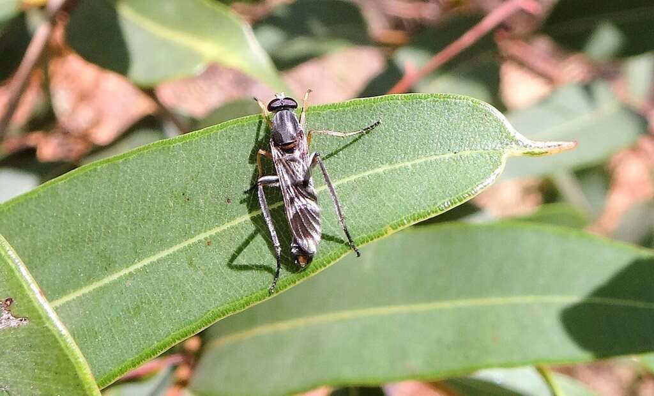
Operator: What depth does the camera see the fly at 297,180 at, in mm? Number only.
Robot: 64
